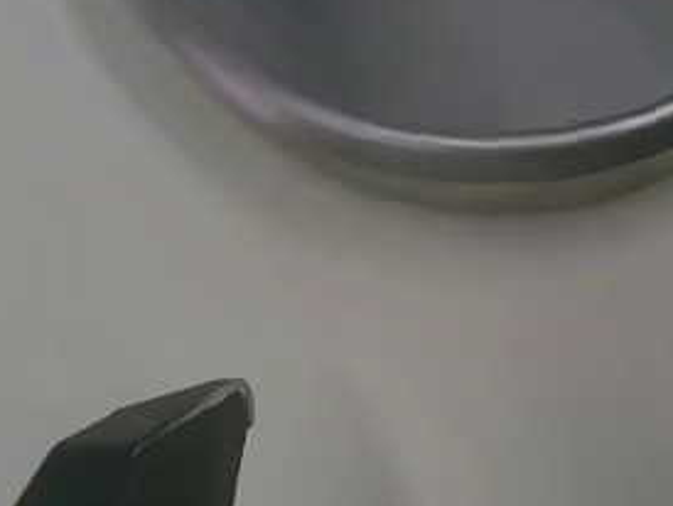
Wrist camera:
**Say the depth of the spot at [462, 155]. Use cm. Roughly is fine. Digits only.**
14

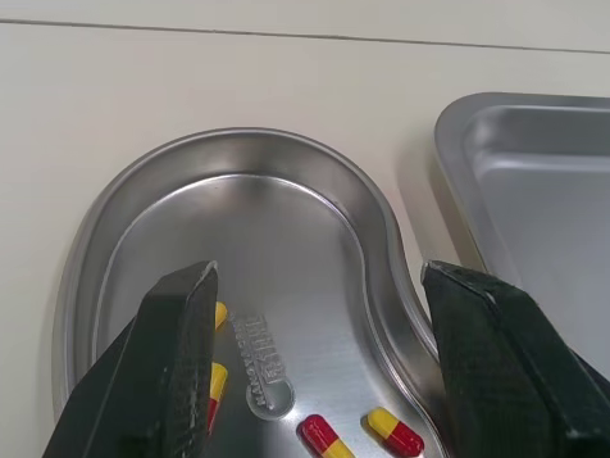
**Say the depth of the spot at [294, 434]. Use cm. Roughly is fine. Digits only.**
15

